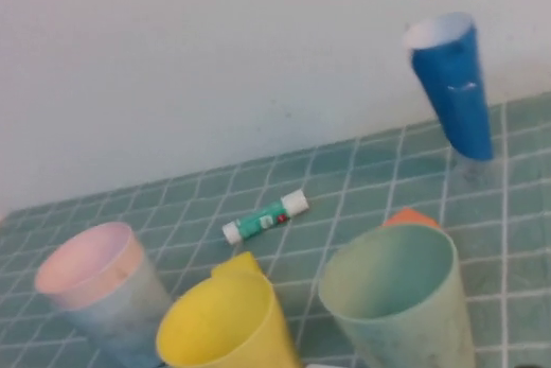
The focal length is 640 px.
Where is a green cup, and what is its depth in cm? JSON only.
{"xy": [391, 288], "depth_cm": 39.8}
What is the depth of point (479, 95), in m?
0.479
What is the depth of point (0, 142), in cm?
81.7
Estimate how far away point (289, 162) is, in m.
0.679
